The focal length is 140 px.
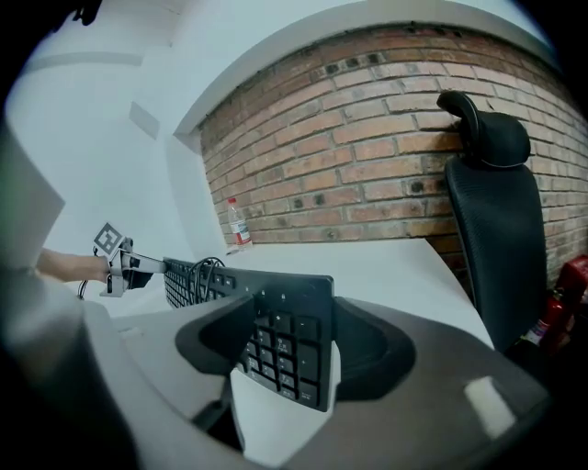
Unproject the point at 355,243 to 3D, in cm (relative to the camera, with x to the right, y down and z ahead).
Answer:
(19.1, 4.1, 41.0)

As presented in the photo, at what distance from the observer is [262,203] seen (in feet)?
1.788

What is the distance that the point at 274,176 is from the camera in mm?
484

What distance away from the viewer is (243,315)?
8.0 cm

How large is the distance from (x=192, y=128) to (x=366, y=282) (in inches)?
37.63

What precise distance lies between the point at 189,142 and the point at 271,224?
655mm

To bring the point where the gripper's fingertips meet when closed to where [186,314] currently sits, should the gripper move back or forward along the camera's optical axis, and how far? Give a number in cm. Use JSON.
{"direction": "back", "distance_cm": 5.5}

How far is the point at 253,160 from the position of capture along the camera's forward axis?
1.648ft

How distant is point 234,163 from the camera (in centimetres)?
55.1

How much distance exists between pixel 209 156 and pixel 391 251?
0.876 m

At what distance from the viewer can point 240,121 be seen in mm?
472

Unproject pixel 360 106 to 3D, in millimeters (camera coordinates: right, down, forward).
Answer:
(188, -347, 291)

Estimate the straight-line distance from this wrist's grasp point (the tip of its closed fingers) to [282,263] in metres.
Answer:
0.292

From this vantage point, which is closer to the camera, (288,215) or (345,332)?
(345,332)

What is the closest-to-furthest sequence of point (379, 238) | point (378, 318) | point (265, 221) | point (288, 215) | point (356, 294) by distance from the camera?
point (378, 318)
point (356, 294)
point (379, 238)
point (288, 215)
point (265, 221)

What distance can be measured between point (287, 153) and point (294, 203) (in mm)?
172

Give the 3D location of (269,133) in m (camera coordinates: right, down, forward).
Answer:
(-0.085, -0.348, 0.438)

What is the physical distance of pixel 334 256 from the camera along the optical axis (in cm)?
36.6

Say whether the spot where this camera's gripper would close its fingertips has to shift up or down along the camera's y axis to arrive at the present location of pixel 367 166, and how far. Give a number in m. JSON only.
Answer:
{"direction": "up", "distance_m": 0.231}

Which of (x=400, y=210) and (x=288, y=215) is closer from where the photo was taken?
(x=400, y=210)

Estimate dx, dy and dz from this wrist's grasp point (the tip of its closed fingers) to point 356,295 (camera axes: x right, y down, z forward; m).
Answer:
(0.116, 0.058, 0.108)

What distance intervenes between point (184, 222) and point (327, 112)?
0.750 m

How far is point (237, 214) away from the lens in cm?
53.4

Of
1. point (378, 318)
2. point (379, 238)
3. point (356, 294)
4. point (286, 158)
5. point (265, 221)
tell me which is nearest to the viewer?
point (378, 318)

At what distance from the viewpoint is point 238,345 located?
0.070m

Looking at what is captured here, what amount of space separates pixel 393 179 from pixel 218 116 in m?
0.780

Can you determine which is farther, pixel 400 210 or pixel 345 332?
pixel 400 210
